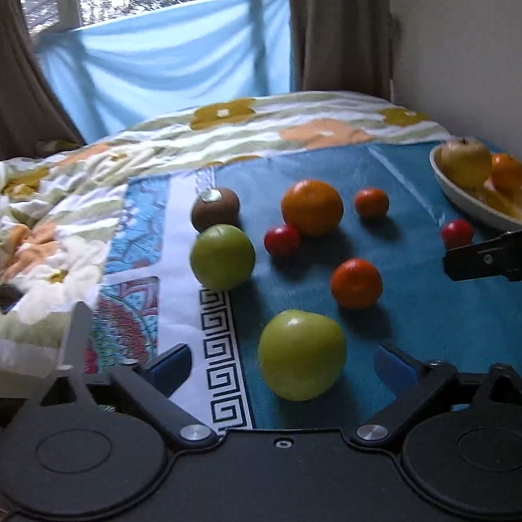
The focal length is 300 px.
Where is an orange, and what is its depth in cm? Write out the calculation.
Pixel: (312, 205)
Edge pixels: (281, 207), (343, 207)
Size in pixels = 343 - 281 = 62 px
True size ≈ 5.8 cm
Depth = focal length * true size / size in pixels = 300 * 5.8 / 62 = 28.1 cm
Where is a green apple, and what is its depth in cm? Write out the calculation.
Pixel: (303, 347)
Edge pixels: (258, 348), (344, 365)
Size in pixels = sqrt((344 - 258)^2 + (365 - 348)^2) = 88 px
True size ≈ 5.1 cm
Depth = focal length * true size / size in pixels = 300 * 5.1 / 88 = 17.4 cm
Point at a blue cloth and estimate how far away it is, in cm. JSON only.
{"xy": [118, 73], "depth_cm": 108.9}
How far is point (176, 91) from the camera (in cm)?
127.5
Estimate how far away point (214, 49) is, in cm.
117.5
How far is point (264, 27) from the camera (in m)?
1.151
